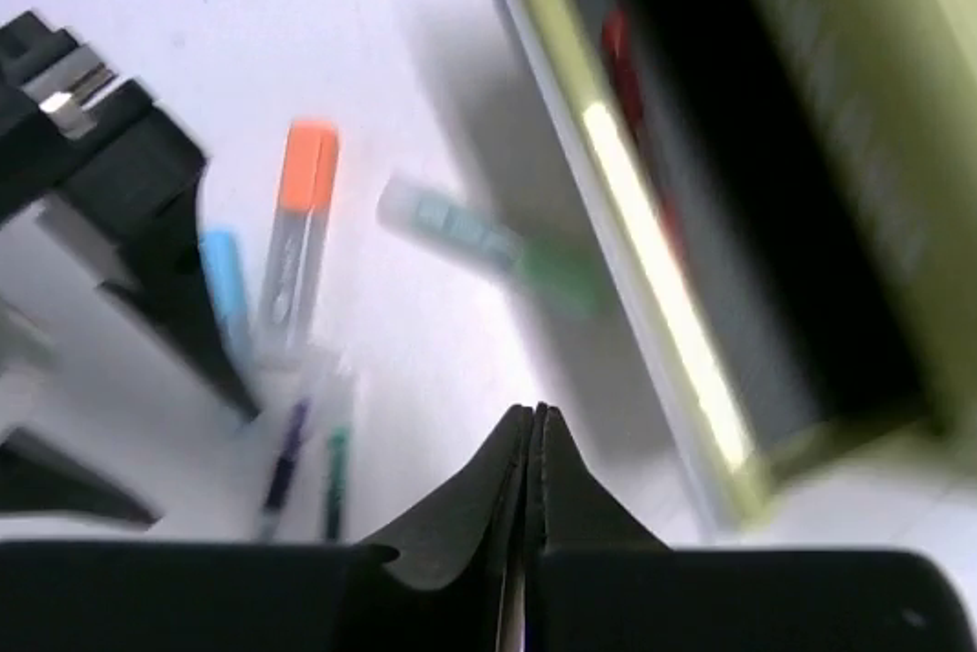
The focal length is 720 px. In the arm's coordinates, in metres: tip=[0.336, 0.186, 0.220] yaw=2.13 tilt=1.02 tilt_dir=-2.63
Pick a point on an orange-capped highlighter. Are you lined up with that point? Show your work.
Orange-capped highlighter: pixel (300, 231)
Spot straight below the gripper: (520, 432)
Offset right in the picture ≈ -0.108 m
Offset up in the picture ≈ 0.095 m
Picture right, in the arm's axes = (cos(yaw), sin(yaw)) = (cos(2.13), sin(2.13)) = (-0.531, 0.848)
Picture up, in the arm's axes = (-sin(yaw), cos(yaw)) = (-0.848, -0.531)
Move = offset right × picture right + offset up × picture up = -0.108 × (-0.531, 0.848) + 0.095 × (-0.848, -0.531) = (-0.023, -0.142) m
Goal = tip + move = (0.336, 0.186) + (-0.023, -0.142) = (0.313, 0.044) m
Length of the move = √((-0.023)² + (-0.142)²) = 0.144 m
Lined up (within 0.02 m)? 0.144 ≥ 0.02, so no
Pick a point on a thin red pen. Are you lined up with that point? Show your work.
Thin red pen: pixel (621, 59)
Spot straight below the gripper: (520, 432)
Offset right in the picture ≈ 0.035 m
Offset up in the picture ≈ 0.144 m
Picture right, in the arm's axes = (cos(yaw), sin(yaw)) = (cos(2.13), sin(2.13)) = (-0.531, 0.848)
Picture up, in the arm's axes = (-sin(yaw), cos(yaw)) = (-0.848, -0.531)
Move = offset right × picture right + offset up × picture up = 0.035 × (-0.531, 0.848) + 0.144 × (-0.848, -0.531) = (-0.141, -0.047) m
Goal = tip + move = (0.336, 0.186) + (-0.141, -0.047) = (0.195, 0.139) m
Length of the move = √((-0.141)² + (-0.047)²) = 0.149 m
Lined up (within 0.02 m)? 0.149 ≥ 0.02, so no
